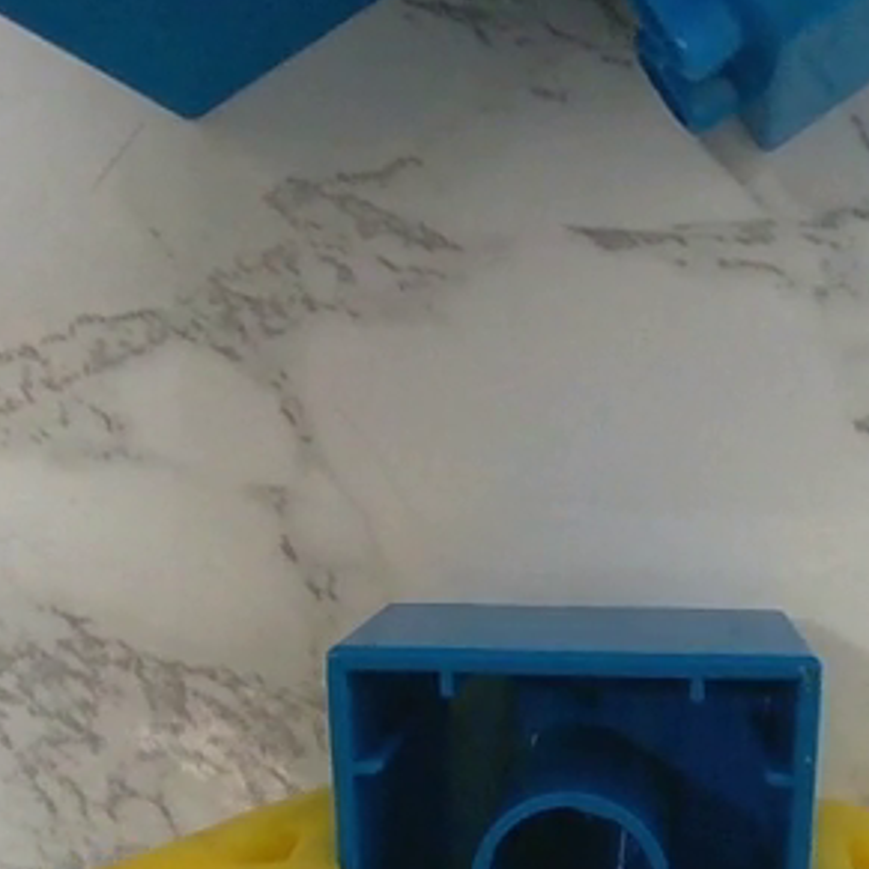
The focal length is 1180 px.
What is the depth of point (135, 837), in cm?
10.4
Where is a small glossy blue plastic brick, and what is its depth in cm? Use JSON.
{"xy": [577, 786], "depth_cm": 7.8}
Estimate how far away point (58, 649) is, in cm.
10.6
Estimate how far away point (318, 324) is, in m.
0.10
